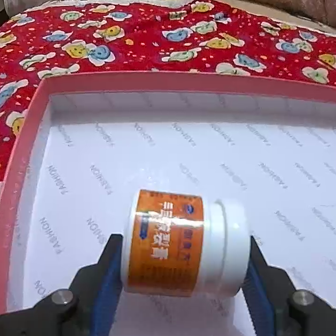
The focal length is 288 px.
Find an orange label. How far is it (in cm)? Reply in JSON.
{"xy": [182, 242], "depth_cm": 9.0}
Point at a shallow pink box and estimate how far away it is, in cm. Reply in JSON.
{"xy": [23, 149], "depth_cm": 13.8}
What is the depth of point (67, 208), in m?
0.148
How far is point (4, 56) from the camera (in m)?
0.269
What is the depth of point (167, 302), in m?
0.127
